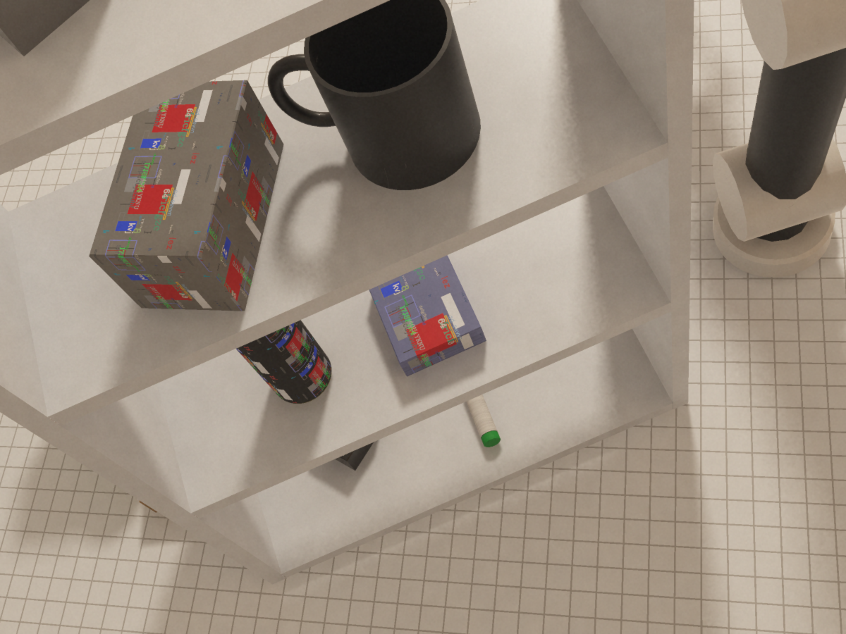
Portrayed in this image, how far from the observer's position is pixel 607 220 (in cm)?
88.8

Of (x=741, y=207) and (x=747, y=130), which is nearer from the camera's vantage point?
(x=741, y=207)

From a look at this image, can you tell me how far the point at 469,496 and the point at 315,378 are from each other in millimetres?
277

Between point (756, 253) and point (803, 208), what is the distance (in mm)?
79

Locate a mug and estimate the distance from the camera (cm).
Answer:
(404, 117), 61.1 cm

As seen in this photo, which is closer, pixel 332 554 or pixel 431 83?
pixel 431 83

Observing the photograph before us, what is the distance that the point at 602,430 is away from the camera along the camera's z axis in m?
1.04

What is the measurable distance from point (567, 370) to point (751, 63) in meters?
0.45

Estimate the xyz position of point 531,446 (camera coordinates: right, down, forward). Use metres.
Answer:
(0.109, 0.130, 1.047)

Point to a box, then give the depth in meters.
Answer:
(191, 200), 0.621 meters

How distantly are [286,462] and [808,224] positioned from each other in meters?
0.59

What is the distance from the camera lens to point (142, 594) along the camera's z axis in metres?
1.08

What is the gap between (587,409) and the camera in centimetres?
105.1

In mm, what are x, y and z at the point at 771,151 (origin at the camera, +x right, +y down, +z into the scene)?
(309, -147, 922)

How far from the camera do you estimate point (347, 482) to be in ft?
3.52

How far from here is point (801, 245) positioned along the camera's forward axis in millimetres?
1059

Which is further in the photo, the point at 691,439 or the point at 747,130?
the point at 747,130

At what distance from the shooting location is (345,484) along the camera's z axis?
1.07 meters

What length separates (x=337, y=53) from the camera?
0.66 metres
